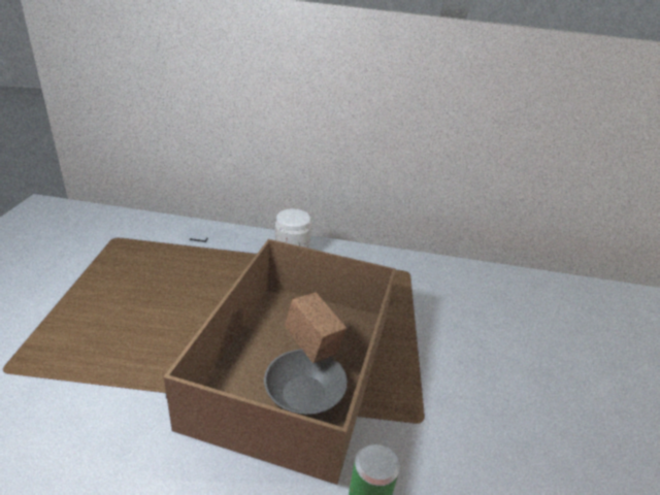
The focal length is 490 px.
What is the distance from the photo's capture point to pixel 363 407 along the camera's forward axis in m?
0.803

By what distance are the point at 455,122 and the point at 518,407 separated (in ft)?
2.165

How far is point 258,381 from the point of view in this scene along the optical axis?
0.827m

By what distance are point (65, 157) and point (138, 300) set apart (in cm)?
64.4

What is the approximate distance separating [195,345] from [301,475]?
0.799ft

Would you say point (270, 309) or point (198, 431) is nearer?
point (198, 431)

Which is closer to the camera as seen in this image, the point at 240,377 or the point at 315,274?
the point at 240,377

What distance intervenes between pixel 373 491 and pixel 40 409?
0.527m

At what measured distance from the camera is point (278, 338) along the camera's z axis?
0.913m

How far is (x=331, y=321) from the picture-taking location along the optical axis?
2.661 feet

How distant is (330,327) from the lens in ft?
2.622

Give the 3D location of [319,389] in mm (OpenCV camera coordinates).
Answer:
(-18, 237, 818)

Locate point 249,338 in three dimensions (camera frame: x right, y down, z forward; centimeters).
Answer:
(-15.0, 16.9, 90.7)

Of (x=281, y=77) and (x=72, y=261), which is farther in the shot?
(x=281, y=77)

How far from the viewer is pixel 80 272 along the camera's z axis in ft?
3.376

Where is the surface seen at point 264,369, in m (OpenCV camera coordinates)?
(-0.113, 0.212, 0.848)

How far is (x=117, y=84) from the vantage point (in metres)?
1.231

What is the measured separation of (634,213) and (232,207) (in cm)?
104.8

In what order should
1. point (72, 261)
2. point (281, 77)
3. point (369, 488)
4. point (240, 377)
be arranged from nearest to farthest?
point (369, 488) < point (240, 377) < point (72, 261) < point (281, 77)

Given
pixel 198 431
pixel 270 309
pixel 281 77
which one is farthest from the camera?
pixel 281 77

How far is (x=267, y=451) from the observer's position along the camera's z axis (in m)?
0.693

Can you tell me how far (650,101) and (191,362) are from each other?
1.094 m

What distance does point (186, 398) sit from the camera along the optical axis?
0.682 meters
